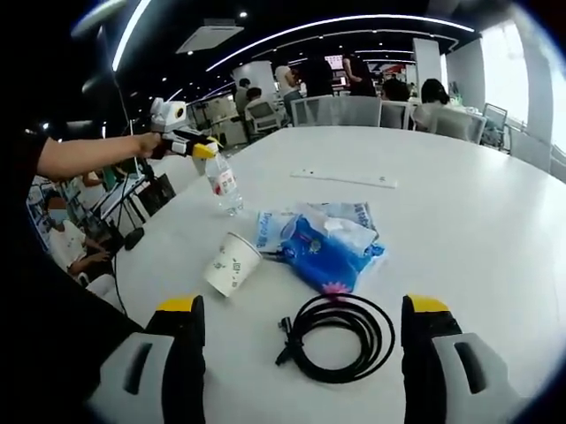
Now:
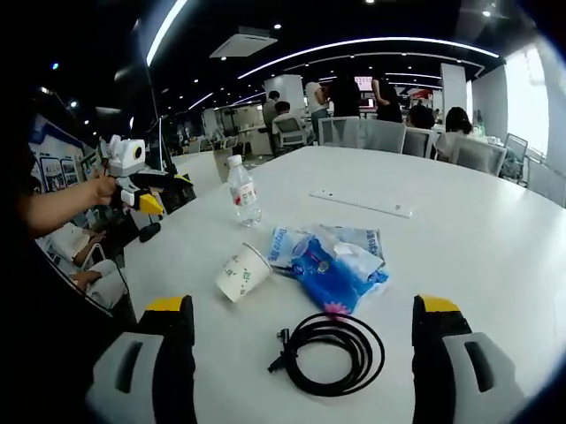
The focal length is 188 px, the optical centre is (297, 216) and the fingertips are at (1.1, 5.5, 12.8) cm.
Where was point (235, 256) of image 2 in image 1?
[222, 248]
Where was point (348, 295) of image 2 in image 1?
[346, 273]
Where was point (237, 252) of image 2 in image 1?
[224, 243]
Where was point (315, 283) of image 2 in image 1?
[309, 265]
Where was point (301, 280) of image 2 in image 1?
[293, 263]
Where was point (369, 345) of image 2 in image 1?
[376, 323]
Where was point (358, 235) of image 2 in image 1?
[346, 210]
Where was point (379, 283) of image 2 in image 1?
[376, 256]
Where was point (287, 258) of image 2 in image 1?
[276, 242]
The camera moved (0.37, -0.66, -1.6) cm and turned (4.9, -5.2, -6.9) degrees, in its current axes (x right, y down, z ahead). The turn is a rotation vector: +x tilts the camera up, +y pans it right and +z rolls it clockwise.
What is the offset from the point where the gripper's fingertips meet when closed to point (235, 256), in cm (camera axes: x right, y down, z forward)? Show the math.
Same point in image 1: (222, 248)
Lens distortion: small
Without the rotation = (222, 248) rotated by (-4.9, 5.2, 6.9) degrees = (236, 255)
Parallax in x = 236 − 235 = 1 px, too small to triangulate
Depth by eye ≈ 29.0 cm
Right of the camera ≈ -10.0 cm
Down from the camera ≈ 6.6 cm
Offset = (right, down, depth) − fingertips = (-10.0, 6.6, 29.0) − (1.1, 5.5, 12.8) = (-11.1, 1.1, 16.2) cm
Between the fingers? no
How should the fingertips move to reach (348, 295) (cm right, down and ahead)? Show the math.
Same point in image 1: (346, 273)
Lens distortion: too large to triangulate
Depth by eye ≈ 23.0 cm
Right of the camera ≈ 7.0 cm
Down from the camera ≈ 10.7 cm
Offset = (right, down, depth) − fingertips = (7.0, 10.7, 23.0) − (1.1, 5.5, 12.8) = (5.9, 5.2, 10.2) cm
Between the fingers? no
